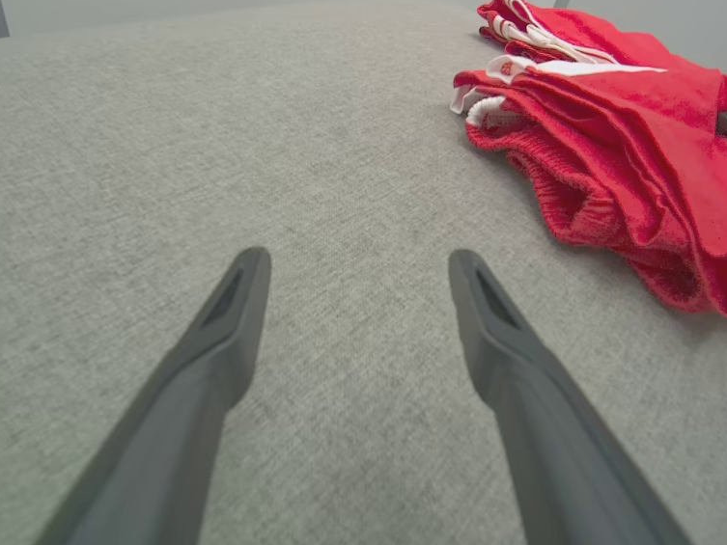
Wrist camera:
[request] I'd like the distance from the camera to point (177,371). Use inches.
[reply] Depth: 3.0 in.
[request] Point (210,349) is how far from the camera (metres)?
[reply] 0.081 m from the camera.
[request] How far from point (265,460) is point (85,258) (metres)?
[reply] About 0.081 m apart.
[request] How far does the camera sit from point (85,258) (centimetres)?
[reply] Looks like 14.1 cm.
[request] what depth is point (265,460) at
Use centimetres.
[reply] Close to 11.3 cm.
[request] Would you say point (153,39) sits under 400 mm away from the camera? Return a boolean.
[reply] true
